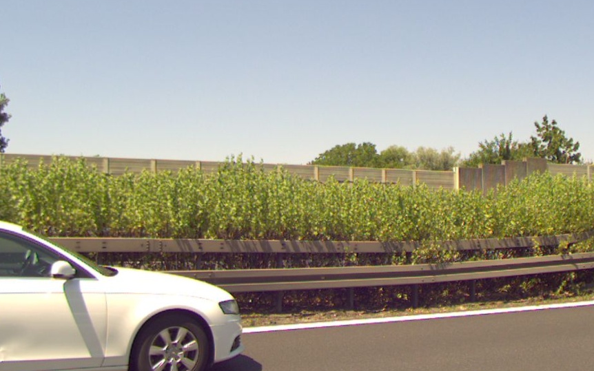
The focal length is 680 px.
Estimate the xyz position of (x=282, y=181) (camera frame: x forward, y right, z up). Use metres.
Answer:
(10.84, -0.20, 0.06)

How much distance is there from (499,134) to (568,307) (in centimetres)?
3315

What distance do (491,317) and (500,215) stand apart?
3499mm

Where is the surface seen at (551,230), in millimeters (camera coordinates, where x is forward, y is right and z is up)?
(13196, 5053, -855)

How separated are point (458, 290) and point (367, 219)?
95.4 inches

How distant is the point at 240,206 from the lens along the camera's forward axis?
10.1 metres

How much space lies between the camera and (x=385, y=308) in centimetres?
1083

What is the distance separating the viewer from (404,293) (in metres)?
11.9

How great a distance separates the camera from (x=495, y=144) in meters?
43.5

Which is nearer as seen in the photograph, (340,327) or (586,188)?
(340,327)

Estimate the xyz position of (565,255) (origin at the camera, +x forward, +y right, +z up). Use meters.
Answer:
(13.08, 5.29, -1.32)

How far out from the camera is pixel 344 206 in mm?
11132

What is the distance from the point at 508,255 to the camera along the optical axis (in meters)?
12.3

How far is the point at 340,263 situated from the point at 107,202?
362cm

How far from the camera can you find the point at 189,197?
32.6ft

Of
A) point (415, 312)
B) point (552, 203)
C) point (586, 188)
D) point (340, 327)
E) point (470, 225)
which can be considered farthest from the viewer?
point (586, 188)

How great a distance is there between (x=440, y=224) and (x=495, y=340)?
433cm

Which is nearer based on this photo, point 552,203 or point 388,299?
point 388,299

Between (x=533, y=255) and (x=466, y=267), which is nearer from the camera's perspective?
(x=466, y=267)

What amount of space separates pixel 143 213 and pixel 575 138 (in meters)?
49.7

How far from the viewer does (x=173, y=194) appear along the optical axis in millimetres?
9859

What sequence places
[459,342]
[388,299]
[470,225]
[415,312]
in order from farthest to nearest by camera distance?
[470,225], [388,299], [415,312], [459,342]

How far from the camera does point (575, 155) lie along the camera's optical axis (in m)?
53.5
